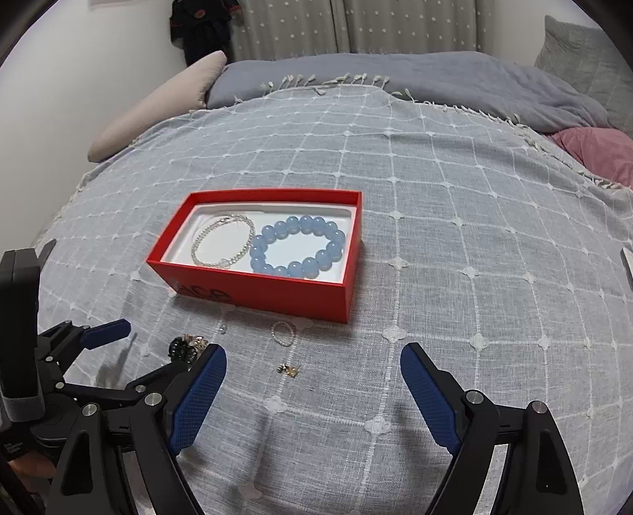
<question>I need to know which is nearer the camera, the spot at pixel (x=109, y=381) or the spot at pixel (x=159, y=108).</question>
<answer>spot at pixel (x=109, y=381)</answer>
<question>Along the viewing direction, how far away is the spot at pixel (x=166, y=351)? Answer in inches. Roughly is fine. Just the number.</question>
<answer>7</answer>
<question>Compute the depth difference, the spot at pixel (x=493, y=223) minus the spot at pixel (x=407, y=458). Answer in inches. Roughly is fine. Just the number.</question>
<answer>5</answer>
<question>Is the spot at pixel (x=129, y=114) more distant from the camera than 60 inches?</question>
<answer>No.</answer>
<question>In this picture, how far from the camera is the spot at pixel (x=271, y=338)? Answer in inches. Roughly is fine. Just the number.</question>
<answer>8</answer>
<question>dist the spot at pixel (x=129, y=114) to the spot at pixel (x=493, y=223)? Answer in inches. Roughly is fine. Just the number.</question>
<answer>45</answer>
